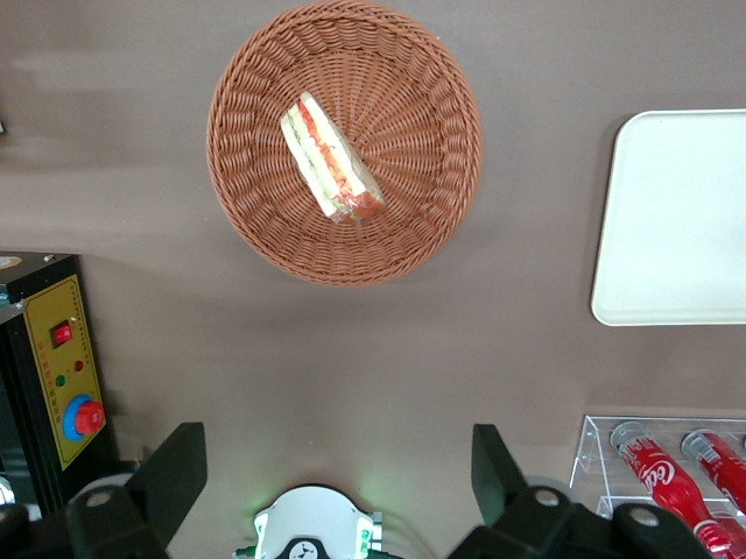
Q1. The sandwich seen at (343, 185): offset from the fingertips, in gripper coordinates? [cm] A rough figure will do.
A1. Go 2 cm left, 10 cm up and 28 cm forward.

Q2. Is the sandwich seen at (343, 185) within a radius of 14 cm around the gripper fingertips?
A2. no

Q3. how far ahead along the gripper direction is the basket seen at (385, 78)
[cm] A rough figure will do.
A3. 37 cm forward.

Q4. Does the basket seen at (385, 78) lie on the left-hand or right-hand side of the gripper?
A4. Hmm, right.

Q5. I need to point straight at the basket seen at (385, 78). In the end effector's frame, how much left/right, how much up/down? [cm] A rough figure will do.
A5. The sideways and vertical offset from the gripper's axis to the basket seen at (385, 78) is 2 cm right and 22 cm up.

